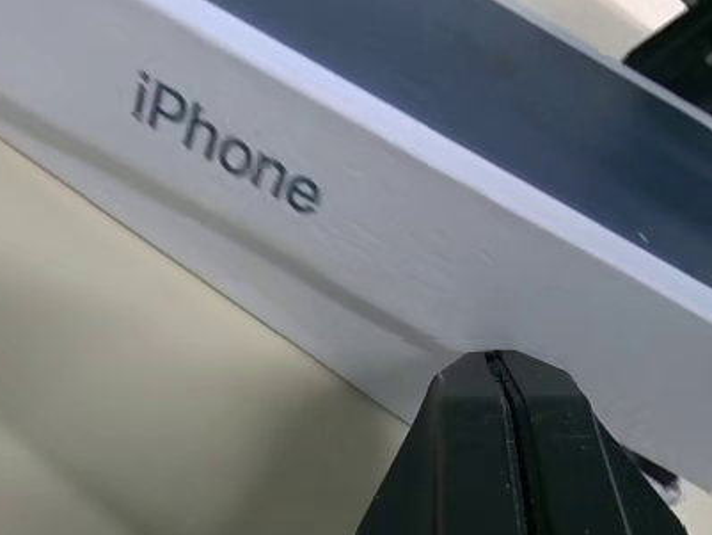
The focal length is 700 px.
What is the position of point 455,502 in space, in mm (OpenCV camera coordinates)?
(9, 21, 60)

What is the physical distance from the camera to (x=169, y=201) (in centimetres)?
11.3

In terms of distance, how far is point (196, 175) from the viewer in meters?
0.107

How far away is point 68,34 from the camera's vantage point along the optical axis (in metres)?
0.106

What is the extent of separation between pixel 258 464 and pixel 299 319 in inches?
0.94

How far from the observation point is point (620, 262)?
0.291 feet

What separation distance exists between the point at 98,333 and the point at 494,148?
0.066 metres

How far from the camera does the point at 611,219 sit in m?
0.097

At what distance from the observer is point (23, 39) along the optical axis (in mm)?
111

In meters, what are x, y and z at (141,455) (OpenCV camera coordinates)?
(-0.030, 0.027, 0.100)

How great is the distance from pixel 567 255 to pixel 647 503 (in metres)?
0.037

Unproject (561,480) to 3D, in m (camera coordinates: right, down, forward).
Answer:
(0.019, 0.020, 0.062)

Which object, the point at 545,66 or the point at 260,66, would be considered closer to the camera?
the point at 260,66

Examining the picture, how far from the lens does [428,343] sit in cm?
10.4

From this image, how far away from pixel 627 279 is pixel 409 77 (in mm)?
44

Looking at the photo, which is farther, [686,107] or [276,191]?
[686,107]

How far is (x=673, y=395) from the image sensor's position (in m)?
0.094

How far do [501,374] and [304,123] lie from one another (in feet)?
0.136

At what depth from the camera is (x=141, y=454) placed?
0.100m

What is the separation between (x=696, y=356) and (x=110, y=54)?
0.091m
